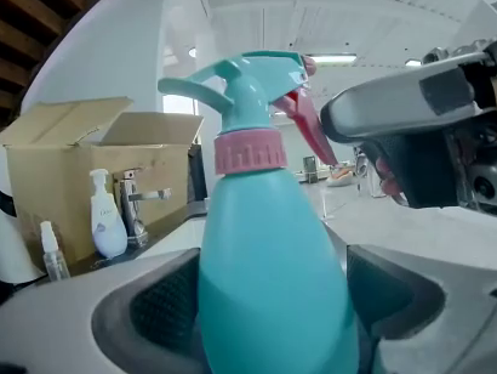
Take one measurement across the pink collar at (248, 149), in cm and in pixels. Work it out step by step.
Actual size ≈ 2.2 cm
Endpoints: (246, 129), (252, 170)
Apparent size = √((252 - 246)² + (170 - 129)²) = 41 px
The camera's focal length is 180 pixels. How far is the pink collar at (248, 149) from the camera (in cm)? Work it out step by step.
Distance = focal length · actual size / apparent size = 180 · 2.2 / 41 = 9.7 cm
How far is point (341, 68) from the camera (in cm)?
363.7
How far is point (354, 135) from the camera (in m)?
0.081
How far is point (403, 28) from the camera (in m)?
2.163
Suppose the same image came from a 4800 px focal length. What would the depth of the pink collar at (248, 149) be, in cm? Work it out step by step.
Distance = focal length · actual size / apparent size = 4800 · 2.2 / 41 = 257.6 cm
